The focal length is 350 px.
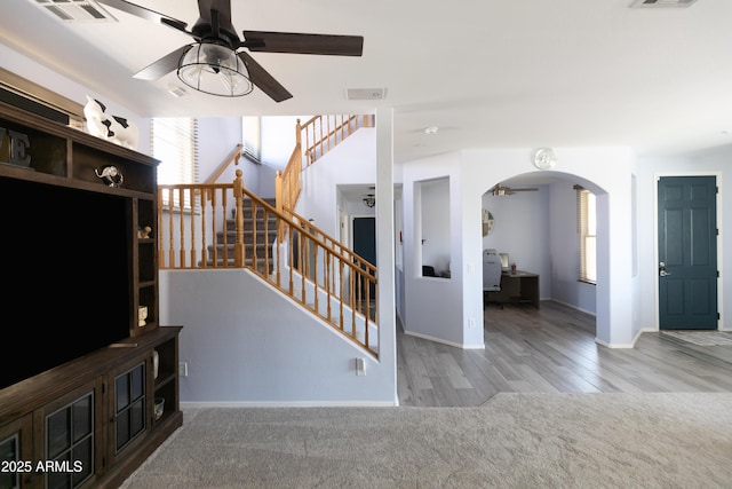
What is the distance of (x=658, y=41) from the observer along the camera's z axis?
2104 mm

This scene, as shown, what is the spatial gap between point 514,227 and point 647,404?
5.31 meters

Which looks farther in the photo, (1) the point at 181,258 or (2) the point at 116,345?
(1) the point at 181,258

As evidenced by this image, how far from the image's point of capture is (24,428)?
155 centimetres

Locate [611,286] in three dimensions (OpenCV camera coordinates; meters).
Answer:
(3.25, 0.56, 4.62)

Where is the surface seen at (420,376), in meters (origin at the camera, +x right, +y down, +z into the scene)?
(0.59, 1.43, 3.77)

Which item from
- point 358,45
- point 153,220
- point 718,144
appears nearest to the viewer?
point 358,45

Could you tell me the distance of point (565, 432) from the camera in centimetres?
262

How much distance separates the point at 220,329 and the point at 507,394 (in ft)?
8.91

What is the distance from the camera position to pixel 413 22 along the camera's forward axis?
1912 millimetres

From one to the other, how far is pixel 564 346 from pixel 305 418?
145 inches

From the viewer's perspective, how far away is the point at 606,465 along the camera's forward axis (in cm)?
224

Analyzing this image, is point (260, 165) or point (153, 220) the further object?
point (260, 165)

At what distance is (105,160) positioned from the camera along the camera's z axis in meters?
2.39

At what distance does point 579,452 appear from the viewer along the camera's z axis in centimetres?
237

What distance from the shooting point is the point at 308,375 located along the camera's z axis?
3.11 metres

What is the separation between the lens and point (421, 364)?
4.11 metres

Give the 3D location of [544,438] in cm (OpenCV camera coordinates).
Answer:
(131, 142, 255)

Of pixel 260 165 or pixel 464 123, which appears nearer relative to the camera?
pixel 464 123

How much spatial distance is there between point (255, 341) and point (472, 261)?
2940mm

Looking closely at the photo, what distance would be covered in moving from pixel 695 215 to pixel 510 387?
4387mm

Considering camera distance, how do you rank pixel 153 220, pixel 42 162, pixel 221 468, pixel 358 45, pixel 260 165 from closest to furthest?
1. pixel 358 45
2. pixel 42 162
3. pixel 221 468
4. pixel 153 220
5. pixel 260 165

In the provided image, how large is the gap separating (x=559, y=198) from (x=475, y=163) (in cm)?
386
